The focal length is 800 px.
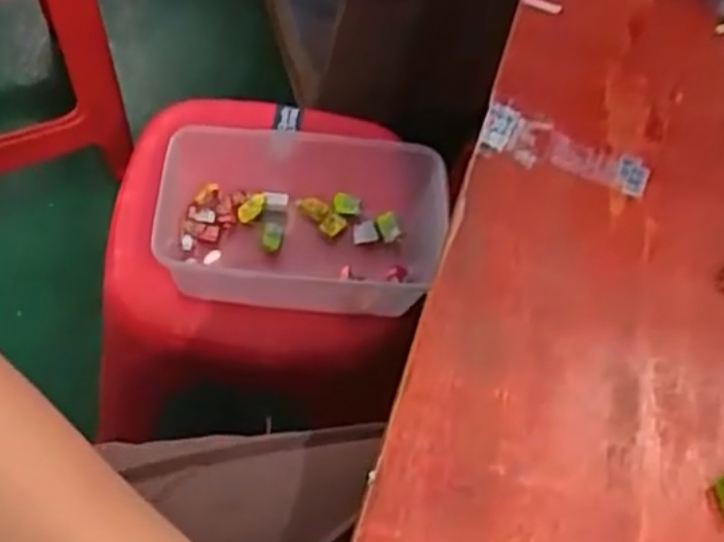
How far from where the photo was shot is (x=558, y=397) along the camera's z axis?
365 millimetres

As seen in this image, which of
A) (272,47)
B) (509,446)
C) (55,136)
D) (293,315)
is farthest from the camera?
(272,47)

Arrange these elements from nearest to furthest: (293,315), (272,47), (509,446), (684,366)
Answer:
1. (509,446)
2. (684,366)
3. (293,315)
4. (272,47)

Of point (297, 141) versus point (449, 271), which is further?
point (297, 141)

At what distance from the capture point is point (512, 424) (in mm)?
353

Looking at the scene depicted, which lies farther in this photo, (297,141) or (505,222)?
(297,141)

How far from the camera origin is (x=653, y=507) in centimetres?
34.5

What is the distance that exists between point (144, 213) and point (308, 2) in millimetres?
599

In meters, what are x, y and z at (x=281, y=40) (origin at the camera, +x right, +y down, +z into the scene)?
(-0.142, -0.382, 1.371)

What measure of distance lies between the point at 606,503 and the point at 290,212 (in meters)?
0.47

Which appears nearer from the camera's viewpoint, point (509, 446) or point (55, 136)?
point (509, 446)

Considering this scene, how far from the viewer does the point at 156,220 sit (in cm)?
72.0

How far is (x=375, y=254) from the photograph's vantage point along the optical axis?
744 millimetres

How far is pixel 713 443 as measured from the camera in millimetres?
366

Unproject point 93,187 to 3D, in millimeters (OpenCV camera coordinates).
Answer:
(-409, -129, 1180)

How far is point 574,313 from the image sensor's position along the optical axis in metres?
0.39

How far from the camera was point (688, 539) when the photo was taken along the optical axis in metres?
0.34

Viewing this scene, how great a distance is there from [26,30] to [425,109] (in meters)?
0.81

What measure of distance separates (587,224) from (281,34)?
1039 mm

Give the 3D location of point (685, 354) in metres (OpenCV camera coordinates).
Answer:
(0.139, 0.039, 0.387)

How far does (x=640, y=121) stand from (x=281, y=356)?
1.230ft

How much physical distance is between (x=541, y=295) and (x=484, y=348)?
1.65 inches

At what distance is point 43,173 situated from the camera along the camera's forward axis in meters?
1.18
